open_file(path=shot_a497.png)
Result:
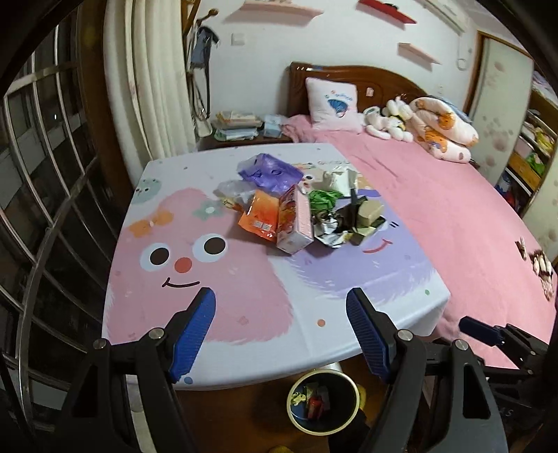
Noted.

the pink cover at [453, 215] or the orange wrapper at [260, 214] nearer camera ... The orange wrapper.
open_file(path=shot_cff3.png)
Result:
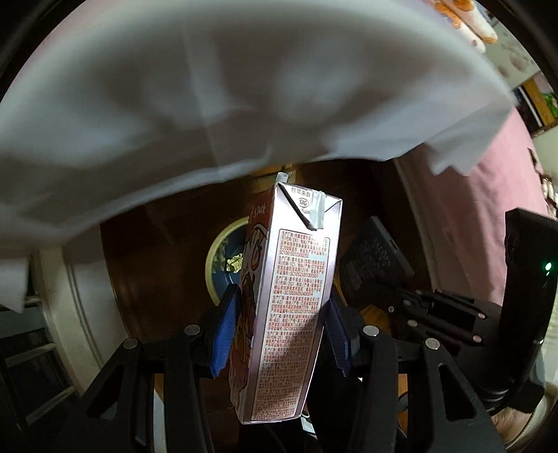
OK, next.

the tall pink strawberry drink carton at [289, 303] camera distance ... 100 mm.
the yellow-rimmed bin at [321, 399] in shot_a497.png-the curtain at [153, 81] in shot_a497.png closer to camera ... The curtain.
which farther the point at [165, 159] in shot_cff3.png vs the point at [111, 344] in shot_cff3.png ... The point at [111, 344] in shot_cff3.png.
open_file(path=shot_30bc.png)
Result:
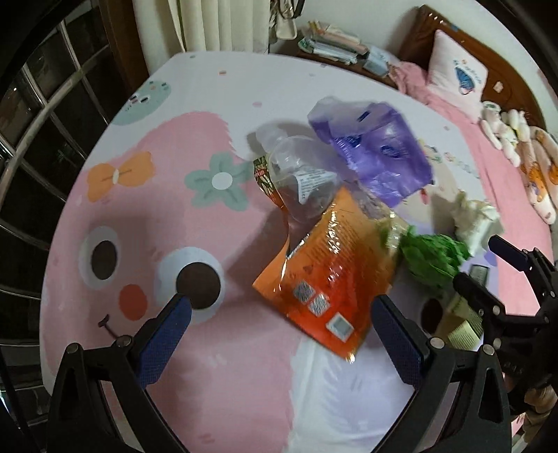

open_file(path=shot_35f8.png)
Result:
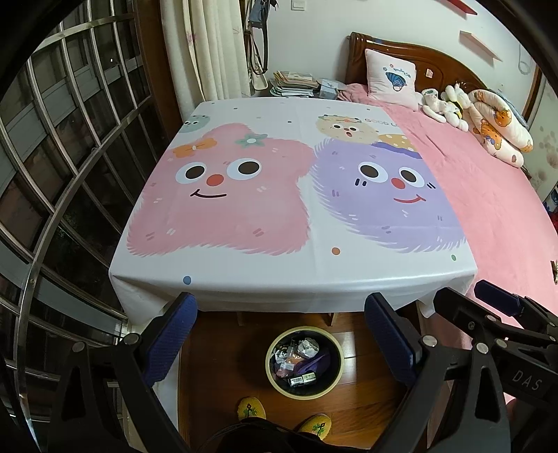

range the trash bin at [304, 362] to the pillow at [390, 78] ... 1518 mm.
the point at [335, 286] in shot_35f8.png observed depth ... 272 mm.
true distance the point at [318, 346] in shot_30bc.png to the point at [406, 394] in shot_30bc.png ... 128 mm.
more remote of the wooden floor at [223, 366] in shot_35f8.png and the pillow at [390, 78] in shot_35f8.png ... The pillow.
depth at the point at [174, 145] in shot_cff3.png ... 105 mm.
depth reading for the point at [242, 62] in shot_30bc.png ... 282 mm.
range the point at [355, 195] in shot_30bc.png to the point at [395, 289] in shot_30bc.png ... 102 mm.
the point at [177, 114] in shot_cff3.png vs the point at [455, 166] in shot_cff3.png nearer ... The point at [177, 114] in shot_cff3.png.
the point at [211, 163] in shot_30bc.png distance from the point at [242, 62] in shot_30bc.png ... 238 mm.
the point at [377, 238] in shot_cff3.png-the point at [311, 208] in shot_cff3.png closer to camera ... The point at [311, 208] in shot_cff3.png.
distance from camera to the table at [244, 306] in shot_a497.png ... 312 mm.
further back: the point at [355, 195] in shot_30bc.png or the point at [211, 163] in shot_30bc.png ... The point at [211, 163] in shot_30bc.png.
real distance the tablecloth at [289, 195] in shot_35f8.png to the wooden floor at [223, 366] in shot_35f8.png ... 753 mm.
